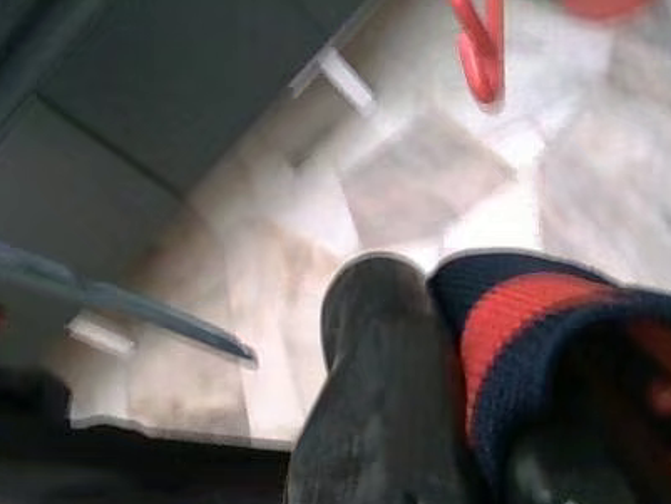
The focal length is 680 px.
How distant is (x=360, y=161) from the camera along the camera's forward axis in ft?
4.327

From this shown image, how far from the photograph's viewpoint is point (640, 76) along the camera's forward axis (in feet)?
3.432

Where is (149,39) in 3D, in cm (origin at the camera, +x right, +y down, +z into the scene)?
(-27.5, -31.5, 101.8)

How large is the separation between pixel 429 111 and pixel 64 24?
0.639 m

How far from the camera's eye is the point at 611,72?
42.41 inches

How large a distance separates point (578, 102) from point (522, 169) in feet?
0.447

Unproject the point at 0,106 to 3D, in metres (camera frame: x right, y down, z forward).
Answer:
(-0.482, -0.209, 0.979)

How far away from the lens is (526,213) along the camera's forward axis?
1052 millimetres

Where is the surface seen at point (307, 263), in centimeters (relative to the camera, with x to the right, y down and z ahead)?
(-5.2, 2.3, 128.0)

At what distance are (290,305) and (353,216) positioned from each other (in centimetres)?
20.4

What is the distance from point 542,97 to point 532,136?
0.073 m

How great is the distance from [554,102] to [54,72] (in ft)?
2.537

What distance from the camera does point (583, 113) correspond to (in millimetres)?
1075

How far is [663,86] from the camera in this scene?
40.00 inches

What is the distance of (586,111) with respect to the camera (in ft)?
3.524

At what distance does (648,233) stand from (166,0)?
75.9 cm

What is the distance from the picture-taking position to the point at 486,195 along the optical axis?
3.645ft

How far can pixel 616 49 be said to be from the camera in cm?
109.3
